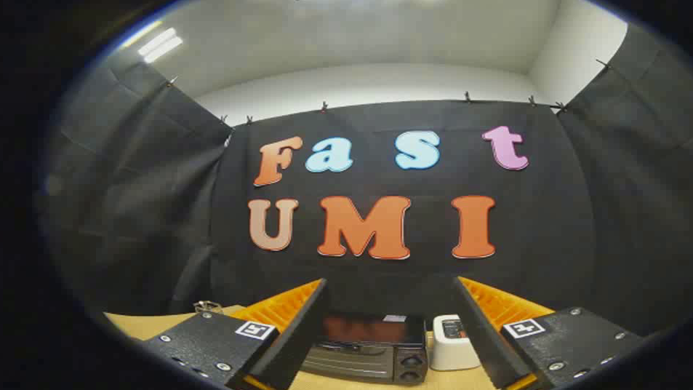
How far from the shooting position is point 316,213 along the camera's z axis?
3.257ft

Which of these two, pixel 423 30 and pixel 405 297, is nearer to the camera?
pixel 405 297

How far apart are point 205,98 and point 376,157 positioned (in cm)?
250.7

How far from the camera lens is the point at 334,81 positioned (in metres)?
1.85

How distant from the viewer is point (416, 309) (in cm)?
76.6

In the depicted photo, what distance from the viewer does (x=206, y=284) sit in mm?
1053

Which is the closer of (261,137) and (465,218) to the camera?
(465,218)

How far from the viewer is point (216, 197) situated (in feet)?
3.94

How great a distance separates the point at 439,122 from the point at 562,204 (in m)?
0.69

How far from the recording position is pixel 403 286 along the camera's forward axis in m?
0.81

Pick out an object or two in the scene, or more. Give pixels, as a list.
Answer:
- oven (369, 350)

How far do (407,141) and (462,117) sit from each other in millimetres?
294

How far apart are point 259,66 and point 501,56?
2289 mm

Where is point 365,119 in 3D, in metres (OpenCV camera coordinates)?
(0.077, -0.402, 1.061)

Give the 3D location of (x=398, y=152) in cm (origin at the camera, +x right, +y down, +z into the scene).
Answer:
(21.3, -20.5, 96.1)

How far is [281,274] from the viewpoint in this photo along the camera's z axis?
967mm

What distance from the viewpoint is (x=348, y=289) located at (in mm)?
865

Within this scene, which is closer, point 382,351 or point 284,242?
point 382,351
